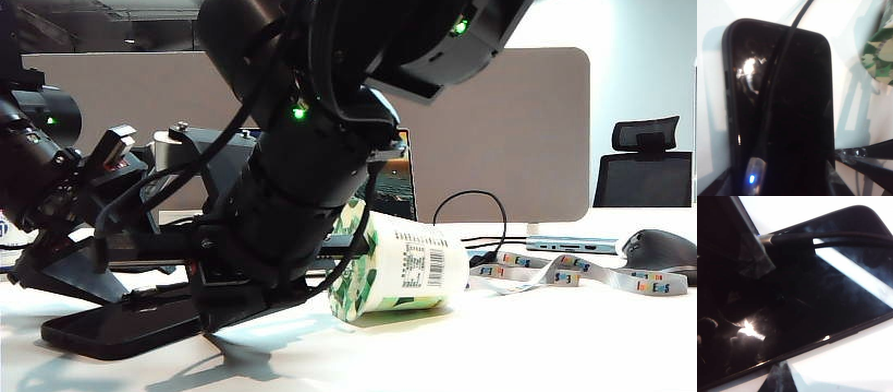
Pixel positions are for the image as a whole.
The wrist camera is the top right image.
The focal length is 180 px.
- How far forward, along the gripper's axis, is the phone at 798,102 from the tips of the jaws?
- about 0.036m
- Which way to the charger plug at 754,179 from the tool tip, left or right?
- left
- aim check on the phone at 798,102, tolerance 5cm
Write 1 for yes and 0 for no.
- 1
